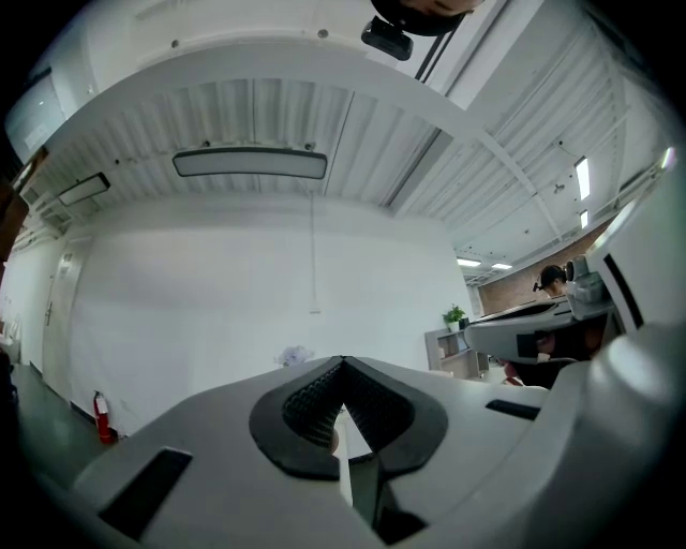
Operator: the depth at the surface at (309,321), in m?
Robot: 1.20 meters.
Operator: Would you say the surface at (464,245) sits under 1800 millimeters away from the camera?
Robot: No.
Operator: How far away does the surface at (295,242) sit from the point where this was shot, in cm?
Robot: 143 centimeters.
